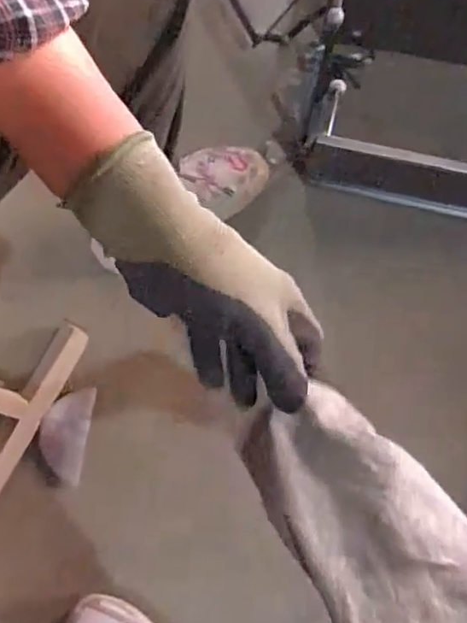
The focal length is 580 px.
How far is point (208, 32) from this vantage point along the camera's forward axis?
0.804 meters

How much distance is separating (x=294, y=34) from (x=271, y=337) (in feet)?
2.071

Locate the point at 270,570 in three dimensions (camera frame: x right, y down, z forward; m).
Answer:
(0.045, 0.316, 0.726)

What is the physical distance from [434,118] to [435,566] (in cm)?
64.7

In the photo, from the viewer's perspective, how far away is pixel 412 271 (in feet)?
2.592

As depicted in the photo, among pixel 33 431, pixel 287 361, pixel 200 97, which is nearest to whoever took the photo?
pixel 287 361

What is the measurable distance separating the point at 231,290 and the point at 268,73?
618 millimetres

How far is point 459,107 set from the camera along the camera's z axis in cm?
77.3

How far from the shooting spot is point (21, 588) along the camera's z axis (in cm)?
71.6

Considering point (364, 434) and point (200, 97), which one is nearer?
point (364, 434)

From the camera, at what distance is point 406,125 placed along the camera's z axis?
0.784 metres

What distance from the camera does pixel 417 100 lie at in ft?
2.541

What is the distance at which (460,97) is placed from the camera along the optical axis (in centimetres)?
76.9

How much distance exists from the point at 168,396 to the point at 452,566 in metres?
0.464

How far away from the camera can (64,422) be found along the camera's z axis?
726 millimetres

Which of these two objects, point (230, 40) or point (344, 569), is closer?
point (344, 569)

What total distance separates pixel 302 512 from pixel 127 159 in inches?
8.22

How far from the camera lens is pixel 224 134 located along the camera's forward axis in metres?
0.818

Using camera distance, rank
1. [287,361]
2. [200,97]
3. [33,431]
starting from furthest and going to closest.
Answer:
1. [200,97]
2. [33,431]
3. [287,361]

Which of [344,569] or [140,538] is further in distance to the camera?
[140,538]

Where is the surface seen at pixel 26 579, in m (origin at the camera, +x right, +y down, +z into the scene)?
(-0.253, 0.325, 0.720)

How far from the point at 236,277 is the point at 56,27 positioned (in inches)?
5.67

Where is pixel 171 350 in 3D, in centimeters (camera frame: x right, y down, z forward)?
(-7.8, 4.8, 72.5)
